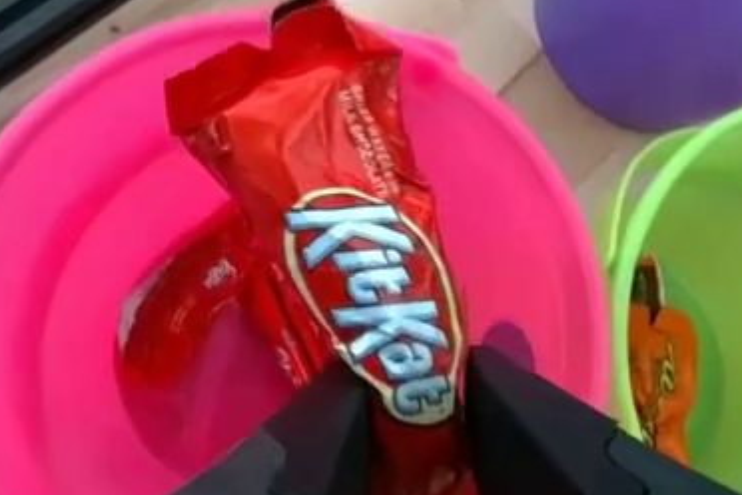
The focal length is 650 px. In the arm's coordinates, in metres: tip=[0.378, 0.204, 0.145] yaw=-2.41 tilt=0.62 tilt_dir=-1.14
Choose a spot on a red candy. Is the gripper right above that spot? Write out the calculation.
Red candy: at (340, 284)
Spot straight below the gripper: (420, 372)
Offset right in the picture ≈ -0.017 m
Offset up in the picture ≈ 0.011 m
Picture right, in the arm's axes = (cos(yaw), sin(yaw)) = (cos(-2.41), sin(-2.41)) = (-0.744, -0.668)
Picture up, in the arm's axes = (-sin(yaw), cos(yaw)) = (0.668, -0.744)
Move = offset right · picture right + offset up · picture up = -0.017 · (-0.744, -0.668) + 0.011 · (0.668, -0.744) = (0.020, 0.003) m
Target = tip + move = (0.378, 0.204) + (0.020, 0.003) = (0.398, 0.207) m
Distance to move = √(0.020² + 0.003²) = 0.02022 m
Lined up (within 0.02 m)? 0.02022 ≥ 0.02, so no
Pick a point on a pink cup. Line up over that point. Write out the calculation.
Pink cup: at (36, 274)
Spot straight below the gripper: (420, 372)
Offset right in the picture ≈ -0.079 m
Offset up in the picture ≈ 0.027 m
Picture right, in the arm's axes = (cos(yaw), sin(yaw)) = (cos(-2.41), sin(-2.41)) = (-0.744, -0.668)
Picture up, in the arm's axes = (-sin(yaw), cos(yaw)) = (0.668, -0.744)
Move = offset right · picture right + offset up · picture up = -0.079 · (-0.744, -0.668) + 0.027 · (0.668, -0.744) = (0.077, 0.033) m
Target = tip + move = (0.378, 0.204) + (0.077, 0.033) = (0.455, 0.237) m
Distance to move = √(0.077² + 0.033²) = 0.084 m
Lined up already (within 0.02 m)? 0.084 ≥ 0.02, so no
